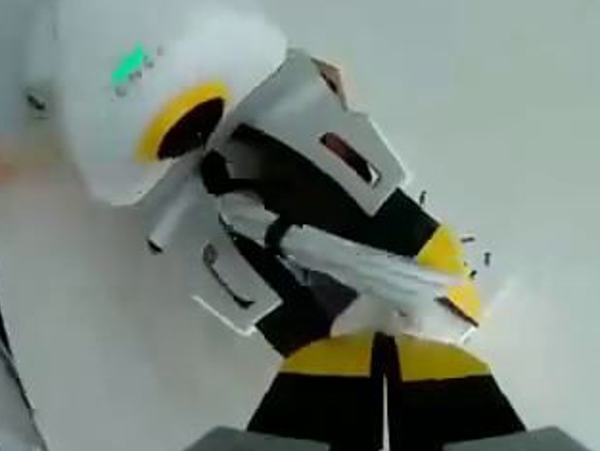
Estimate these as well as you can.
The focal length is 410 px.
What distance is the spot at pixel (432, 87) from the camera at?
Its depth is about 0.25 meters.

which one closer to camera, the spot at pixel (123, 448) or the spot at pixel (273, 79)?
The nearer one is the spot at pixel (273, 79).

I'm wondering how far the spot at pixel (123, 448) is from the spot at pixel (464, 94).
About 0.31 meters, straight-line.

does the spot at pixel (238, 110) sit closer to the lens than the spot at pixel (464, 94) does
Yes.

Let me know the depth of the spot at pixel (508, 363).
That's 0.19 meters.

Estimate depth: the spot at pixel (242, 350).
Roughly 0.21 meters.

